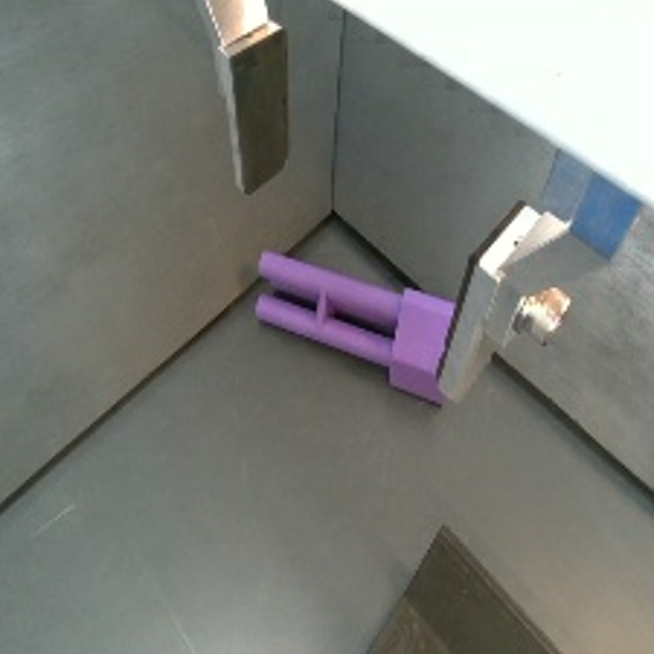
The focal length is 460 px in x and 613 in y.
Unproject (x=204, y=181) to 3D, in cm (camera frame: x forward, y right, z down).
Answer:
(34.9, -9.3, -8.3)

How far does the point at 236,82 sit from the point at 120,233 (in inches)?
7.93

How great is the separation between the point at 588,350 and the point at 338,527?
190 mm

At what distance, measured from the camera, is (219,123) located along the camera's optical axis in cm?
35.5

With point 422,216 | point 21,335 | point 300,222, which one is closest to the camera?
point 21,335

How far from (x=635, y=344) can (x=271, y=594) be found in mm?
260

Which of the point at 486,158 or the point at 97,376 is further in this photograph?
the point at 486,158

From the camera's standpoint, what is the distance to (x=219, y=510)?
29.1 cm

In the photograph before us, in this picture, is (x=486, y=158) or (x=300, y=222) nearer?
(x=486, y=158)

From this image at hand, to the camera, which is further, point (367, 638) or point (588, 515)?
point (588, 515)

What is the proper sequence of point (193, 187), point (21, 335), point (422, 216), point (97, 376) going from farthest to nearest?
1. point (422, 216)
2. point (193, 187)
3. point (97, 376)
4. point (21, 335)

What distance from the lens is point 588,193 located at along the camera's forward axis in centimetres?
8.8

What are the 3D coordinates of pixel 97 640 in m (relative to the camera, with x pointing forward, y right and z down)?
(0.253, -0.132, 0.136)

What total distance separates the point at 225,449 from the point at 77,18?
0.779ft

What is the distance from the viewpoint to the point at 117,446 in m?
0.312

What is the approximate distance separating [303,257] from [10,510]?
256 mm

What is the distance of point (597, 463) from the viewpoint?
307 millimetres

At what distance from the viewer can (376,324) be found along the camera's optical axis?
1.185 ft

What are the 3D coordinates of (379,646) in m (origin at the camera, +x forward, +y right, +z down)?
(0.247, 0.029, 0.133)

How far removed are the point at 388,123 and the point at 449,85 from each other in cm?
5.3

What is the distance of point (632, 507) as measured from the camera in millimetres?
293

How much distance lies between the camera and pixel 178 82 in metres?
0.338

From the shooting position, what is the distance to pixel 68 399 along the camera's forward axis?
303mm
